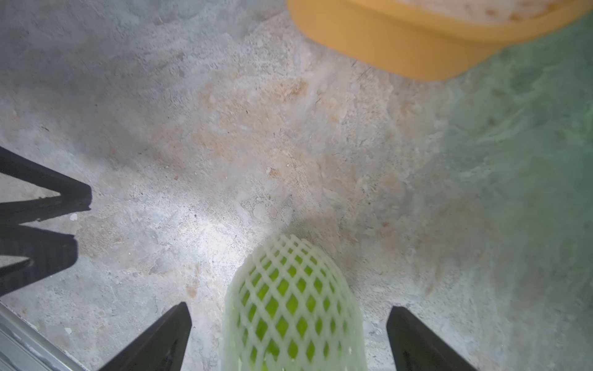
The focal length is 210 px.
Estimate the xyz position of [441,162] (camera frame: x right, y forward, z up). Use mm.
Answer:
(112, 150, 23)

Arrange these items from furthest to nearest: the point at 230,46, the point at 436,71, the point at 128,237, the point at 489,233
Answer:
the point at 128,237
the point at 230,46
the point at 489,233
the point at 436,71

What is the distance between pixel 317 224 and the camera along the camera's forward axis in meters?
0.167

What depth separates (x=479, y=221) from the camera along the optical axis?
14.8 centimetres

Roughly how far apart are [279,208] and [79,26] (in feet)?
0.798

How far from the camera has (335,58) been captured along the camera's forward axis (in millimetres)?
158

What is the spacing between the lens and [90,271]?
0.205 m

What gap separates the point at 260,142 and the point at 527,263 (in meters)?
0.210

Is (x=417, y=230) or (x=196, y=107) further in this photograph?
(x=196, y=107)

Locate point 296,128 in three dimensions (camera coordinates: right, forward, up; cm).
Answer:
(0.7, 16.6, 5.0)

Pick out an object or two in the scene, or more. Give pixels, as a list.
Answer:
- foam net (290, 257)

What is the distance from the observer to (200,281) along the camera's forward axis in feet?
0.613

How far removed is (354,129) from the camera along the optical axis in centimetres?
15.8

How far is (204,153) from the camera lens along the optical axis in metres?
0.179

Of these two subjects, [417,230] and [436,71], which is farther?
[417,230]

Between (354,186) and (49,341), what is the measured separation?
34.3cm

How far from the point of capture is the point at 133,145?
190 mm

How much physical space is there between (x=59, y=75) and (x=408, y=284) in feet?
1.170
